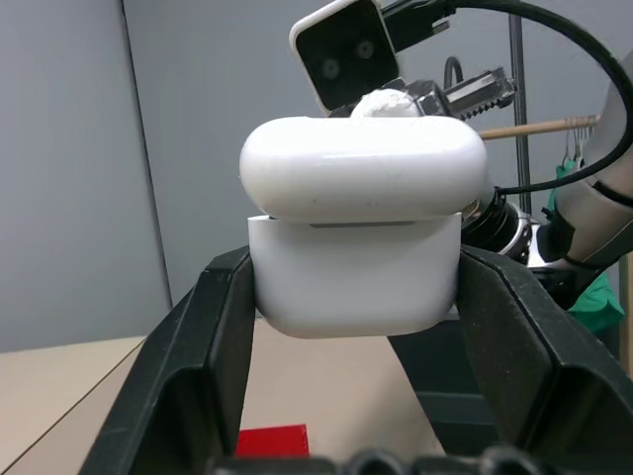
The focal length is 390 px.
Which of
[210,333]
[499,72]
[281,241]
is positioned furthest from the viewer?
[499,72]

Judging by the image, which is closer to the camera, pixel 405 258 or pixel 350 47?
pixel 405 258

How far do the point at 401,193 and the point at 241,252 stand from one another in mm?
40

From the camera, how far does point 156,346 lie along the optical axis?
63 mm

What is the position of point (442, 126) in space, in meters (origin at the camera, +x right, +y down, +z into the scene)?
(0.025, -0.022, 0.075)

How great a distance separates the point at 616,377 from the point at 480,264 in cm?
3.1

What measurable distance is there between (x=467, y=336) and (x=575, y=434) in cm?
2.7

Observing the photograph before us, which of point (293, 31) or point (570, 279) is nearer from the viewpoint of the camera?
point (293, 31)

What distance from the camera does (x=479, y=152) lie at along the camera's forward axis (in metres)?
0.07

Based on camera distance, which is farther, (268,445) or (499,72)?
(268,445)

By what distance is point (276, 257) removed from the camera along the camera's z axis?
0.09 m

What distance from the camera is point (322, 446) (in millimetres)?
321

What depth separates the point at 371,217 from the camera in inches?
3.17

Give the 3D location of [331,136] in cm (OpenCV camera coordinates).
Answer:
(0.3, -2.0, 7.4)

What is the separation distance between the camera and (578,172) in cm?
25.6

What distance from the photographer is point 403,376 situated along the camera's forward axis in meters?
0.42

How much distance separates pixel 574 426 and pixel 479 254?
0.120 feet

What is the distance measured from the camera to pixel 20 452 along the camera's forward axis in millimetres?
371

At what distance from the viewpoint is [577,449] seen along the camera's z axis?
0.198 ft

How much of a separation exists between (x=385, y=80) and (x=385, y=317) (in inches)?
5.69

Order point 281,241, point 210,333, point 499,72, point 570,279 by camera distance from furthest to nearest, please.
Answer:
point 570,279, point 499,72, point 281,241, point 210,333

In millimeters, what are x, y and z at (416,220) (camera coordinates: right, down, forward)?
(22, -4, 84)
